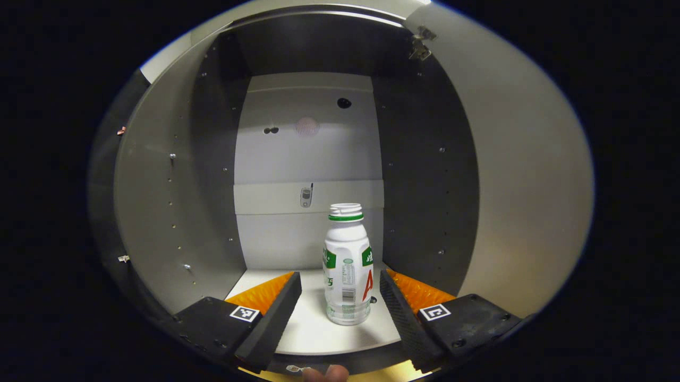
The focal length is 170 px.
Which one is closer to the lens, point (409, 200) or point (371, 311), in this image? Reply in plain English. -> Looks like point (371, 311).
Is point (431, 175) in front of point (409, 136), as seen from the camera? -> Yes
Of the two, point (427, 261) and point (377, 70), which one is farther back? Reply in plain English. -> Looks like point (377, 70).
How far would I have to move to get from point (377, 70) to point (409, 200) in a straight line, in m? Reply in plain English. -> Somewhere around 0.398 m.
